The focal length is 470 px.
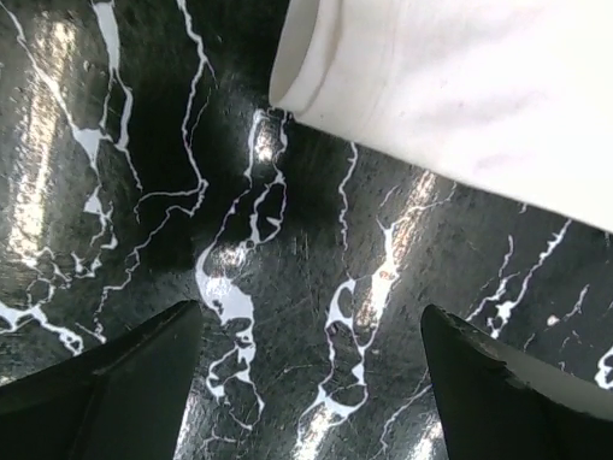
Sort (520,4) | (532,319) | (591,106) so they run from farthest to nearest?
1. (532,319)
2. (591,106)
3. (520,4)

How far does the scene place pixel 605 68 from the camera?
173mm

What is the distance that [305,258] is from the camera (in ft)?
0.576

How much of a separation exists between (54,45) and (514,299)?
7.85 inches

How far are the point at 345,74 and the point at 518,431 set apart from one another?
10.1cm

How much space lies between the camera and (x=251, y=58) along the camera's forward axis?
0.145 meters

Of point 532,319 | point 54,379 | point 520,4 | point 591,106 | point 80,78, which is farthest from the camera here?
point 532,319

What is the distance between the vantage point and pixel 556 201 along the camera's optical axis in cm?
18.9

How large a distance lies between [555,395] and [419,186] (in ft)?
0.358

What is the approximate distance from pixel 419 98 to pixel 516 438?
110 millimetres

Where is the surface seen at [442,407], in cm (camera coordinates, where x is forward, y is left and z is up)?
(12.8, -3.8, -5.0)

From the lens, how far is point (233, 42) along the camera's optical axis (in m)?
0.142

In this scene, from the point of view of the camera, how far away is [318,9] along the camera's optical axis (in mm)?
138

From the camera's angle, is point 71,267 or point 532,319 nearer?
point 71,267

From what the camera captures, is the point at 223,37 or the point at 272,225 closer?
the point at 223,37

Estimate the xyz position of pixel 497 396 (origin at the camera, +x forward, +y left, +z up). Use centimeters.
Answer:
(9.0, -3.8, -3.3)

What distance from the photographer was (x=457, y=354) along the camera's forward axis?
0.115m

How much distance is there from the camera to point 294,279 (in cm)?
17.8

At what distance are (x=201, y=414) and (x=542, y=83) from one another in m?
0.184

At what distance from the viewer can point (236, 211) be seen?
0.162 m

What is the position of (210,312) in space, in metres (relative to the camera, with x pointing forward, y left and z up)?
(0.175, 0.036, -0.031)

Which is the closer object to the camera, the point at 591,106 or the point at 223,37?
the point at 223,37

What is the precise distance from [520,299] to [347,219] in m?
0.098
